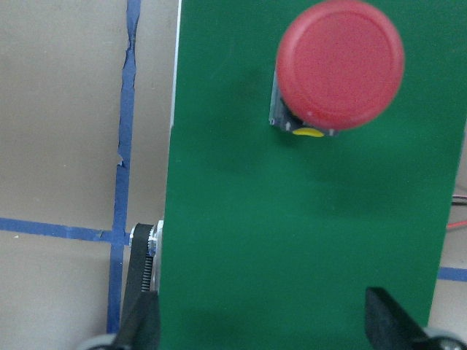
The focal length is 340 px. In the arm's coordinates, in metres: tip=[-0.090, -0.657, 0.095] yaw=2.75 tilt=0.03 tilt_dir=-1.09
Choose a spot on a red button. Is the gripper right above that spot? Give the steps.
Red button: pixel (339, 65)
Going straight down, the gripper lands at: (257, 275)
Offset right in the image ~ 0.028 m
Offset up in the image ~ 0.099 m
Image right, in the arm's axes = (cos(yaw), sin(yaw)) = (cos(2.75), sin(2.75)) = (-0.924, 0.382)
Image up, in the arm's axes = (-sin(yaw), cos(yaw)) = (-0.382, -0.924)
Move = offset right * image right + offset up * image up = 0.028 * (-0.924, 0.382) + 0.099 * (-0.382, -0.924) = (-0.064, -0.081) m
Goal = tip + move = (-0.090, -0.657) + (-0.064, -0.081) = (-0.154, -0.738) m
Length of the move = sqrt((-0.064)**2 + (-0.081)**2) = 0.103 m
Lined up (within 0.02 m)? 0.103 >= 0.02, so no
